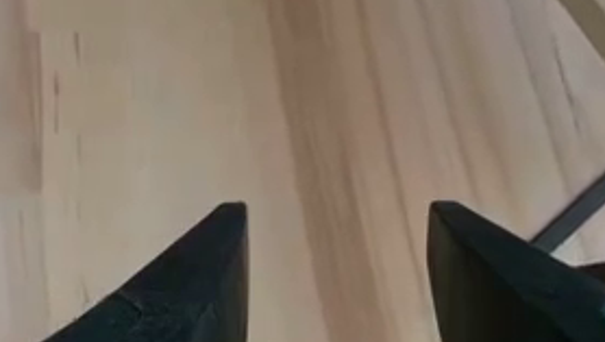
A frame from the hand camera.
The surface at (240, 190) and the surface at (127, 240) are 0.054 m apart.
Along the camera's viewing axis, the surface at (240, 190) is 0.318 m out.
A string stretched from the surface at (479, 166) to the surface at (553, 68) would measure 0.081 m.
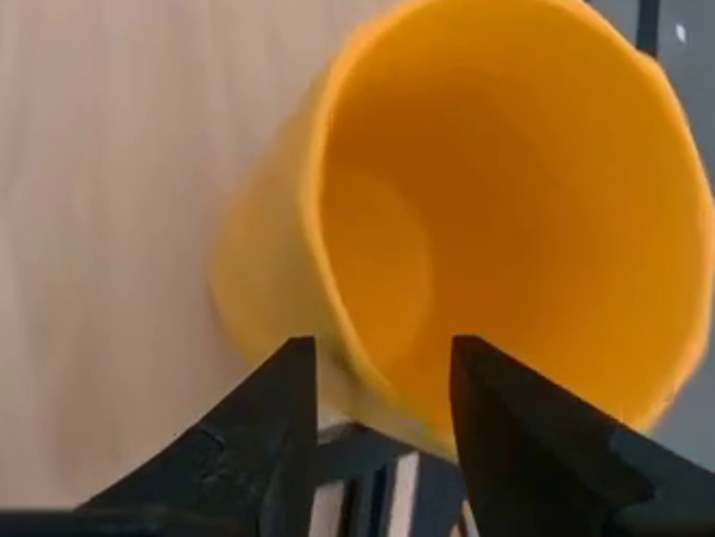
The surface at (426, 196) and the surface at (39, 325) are 0.109 m apart.
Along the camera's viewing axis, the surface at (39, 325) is 0.178 m out.
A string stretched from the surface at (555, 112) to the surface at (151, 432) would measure 0.131 m.
